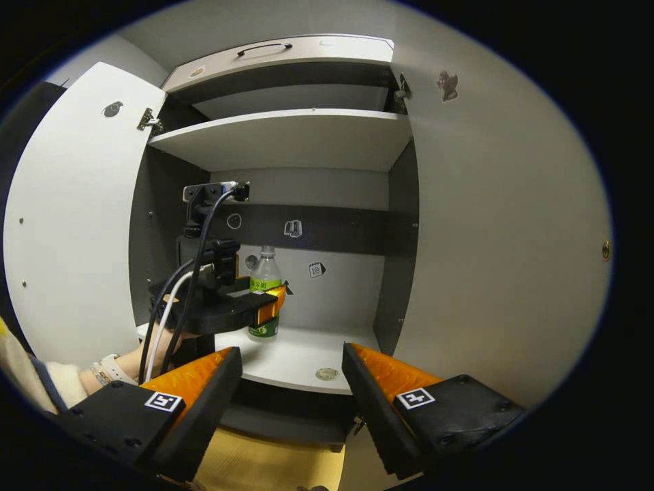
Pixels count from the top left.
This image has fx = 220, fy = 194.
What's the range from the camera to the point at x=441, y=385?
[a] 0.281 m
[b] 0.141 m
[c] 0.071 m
c

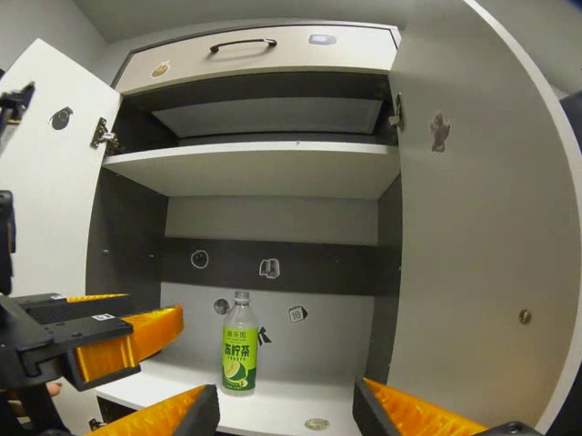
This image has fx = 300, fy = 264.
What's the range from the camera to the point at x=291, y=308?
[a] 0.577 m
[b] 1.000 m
a

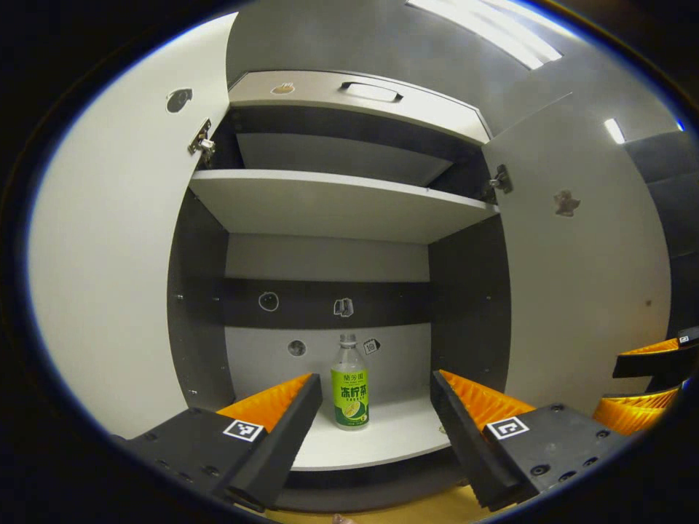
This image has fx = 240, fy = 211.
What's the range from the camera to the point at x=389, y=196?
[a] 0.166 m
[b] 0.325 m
b

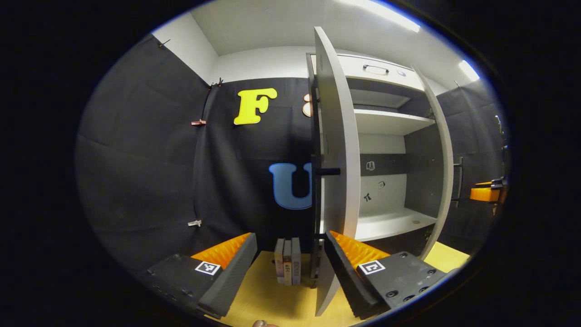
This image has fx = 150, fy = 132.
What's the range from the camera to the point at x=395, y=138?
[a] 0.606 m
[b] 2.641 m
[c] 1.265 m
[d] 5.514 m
a

